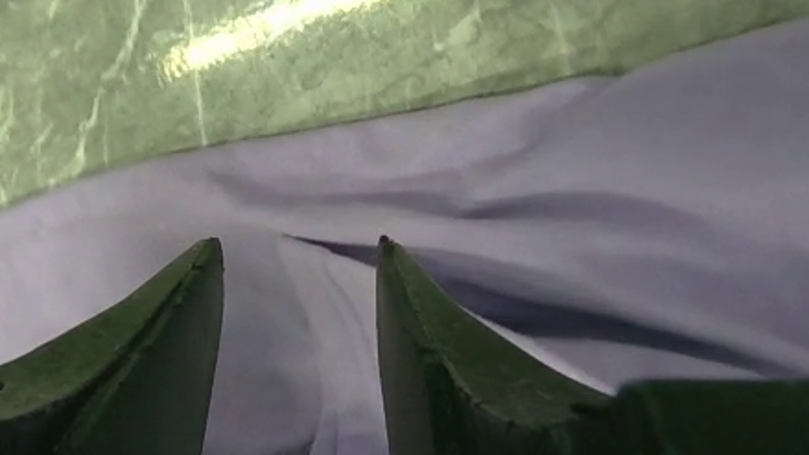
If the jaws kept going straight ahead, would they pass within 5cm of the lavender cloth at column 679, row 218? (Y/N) N
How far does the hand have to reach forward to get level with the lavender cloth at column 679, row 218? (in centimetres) 3.2cm in the pointing direction.
